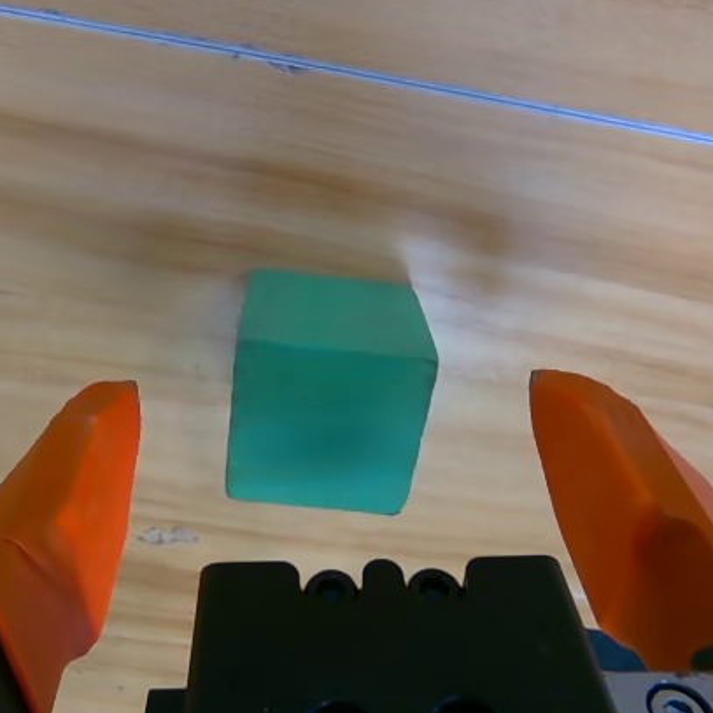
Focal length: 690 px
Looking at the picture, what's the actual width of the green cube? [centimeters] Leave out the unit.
4.0

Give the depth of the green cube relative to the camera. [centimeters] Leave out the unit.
13.8

